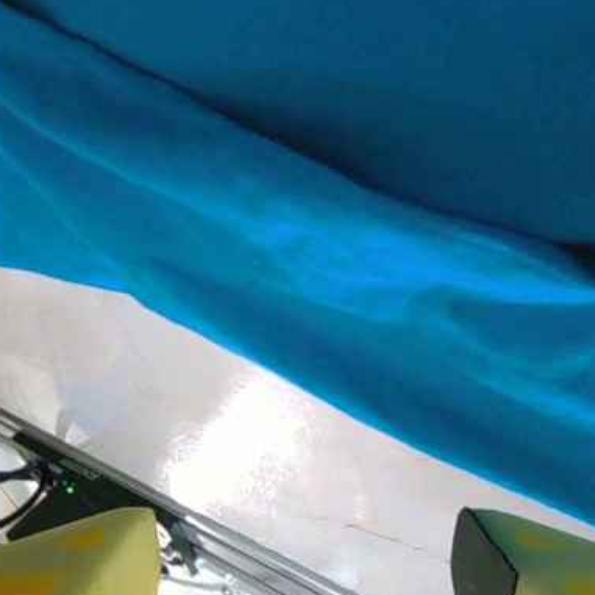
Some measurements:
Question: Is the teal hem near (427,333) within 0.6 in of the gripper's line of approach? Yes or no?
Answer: No.

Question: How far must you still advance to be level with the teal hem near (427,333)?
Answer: Roughly 6.7 cm.

